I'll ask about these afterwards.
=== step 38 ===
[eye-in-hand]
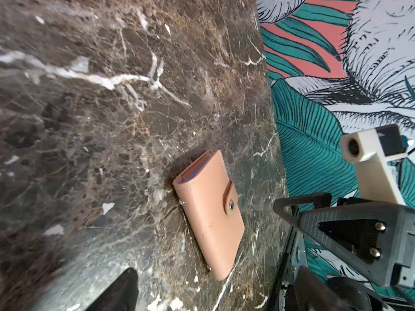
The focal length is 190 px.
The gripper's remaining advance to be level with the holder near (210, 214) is 8 cm.
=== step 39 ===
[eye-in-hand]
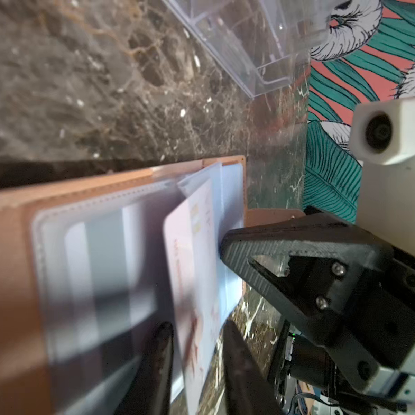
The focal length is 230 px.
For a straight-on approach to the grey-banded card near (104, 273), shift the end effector 3 cm left and 4 cm up.
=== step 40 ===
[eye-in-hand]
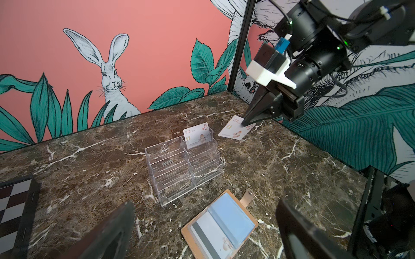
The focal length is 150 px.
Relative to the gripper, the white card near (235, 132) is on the right.
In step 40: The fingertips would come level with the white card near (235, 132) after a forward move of 21 cm.
